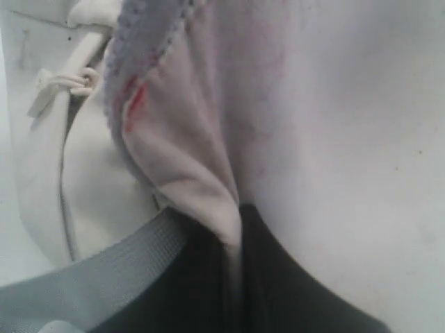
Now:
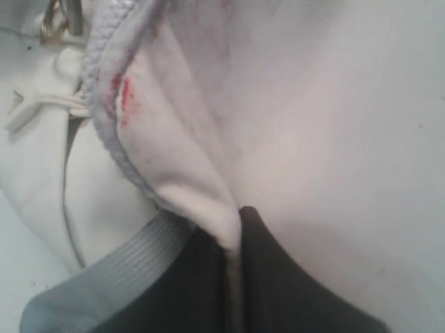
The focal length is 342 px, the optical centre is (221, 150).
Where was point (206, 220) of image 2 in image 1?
moved
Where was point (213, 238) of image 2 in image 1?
on the gripper
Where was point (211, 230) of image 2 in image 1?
moved
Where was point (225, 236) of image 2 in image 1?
moved
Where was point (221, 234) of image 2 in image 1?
moved
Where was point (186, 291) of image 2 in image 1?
on the gripper
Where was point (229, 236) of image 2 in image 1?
moved
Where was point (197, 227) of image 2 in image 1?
on the gripper
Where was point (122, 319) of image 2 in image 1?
on the gripper
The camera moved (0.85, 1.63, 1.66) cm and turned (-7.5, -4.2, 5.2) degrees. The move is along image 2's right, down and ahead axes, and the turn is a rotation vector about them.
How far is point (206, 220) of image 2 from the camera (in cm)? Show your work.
In image 1: it moved, so can't triangulate
Estimated depth: about 10.3 cm
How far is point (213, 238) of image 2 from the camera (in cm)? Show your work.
In image 1: it moves with the camera, so can't triangulate
Estimated depth: about 9.6 cm
